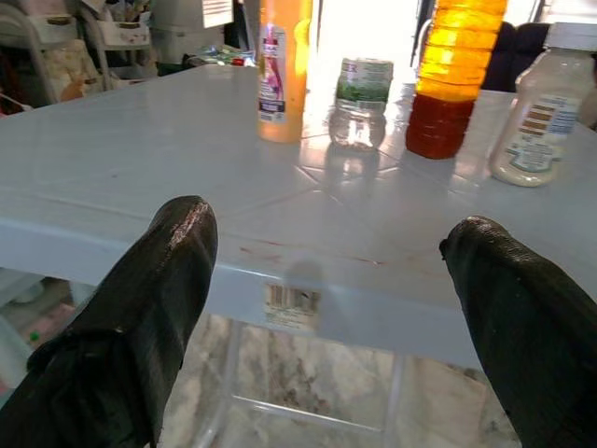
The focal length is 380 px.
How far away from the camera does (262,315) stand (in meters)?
0.21

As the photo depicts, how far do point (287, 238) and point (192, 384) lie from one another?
0.96 meters

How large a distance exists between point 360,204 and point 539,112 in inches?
7.05

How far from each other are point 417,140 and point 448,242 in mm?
320

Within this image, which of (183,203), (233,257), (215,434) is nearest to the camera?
(183,203)

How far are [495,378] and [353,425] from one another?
96.0cm

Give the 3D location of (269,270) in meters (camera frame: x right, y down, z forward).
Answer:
(-0.016, 0.027, 0.206)

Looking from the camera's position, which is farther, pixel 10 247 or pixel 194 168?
pixel 194 168

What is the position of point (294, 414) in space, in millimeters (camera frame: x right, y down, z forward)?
(-9, 460, 891)

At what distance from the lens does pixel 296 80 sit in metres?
0.38

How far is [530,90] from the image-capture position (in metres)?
0.32

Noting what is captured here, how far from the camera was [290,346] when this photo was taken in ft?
3.81

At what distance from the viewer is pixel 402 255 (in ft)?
0.74

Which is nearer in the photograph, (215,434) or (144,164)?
(144,164)

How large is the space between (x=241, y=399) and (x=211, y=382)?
234mm

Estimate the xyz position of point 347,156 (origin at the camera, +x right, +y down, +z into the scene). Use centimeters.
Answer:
(4.9, -6.3, 37.1)

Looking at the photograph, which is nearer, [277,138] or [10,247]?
[10,247]

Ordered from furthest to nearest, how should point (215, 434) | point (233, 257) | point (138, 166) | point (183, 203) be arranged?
point (215, 434) > point (138, 166) > point (233, 257) > point (183, 203)

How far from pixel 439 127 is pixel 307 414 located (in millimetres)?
770

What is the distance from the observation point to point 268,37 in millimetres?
354

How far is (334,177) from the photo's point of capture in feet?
1.08

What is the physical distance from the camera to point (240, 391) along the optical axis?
1.02 metres

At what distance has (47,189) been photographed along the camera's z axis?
0.27 meters
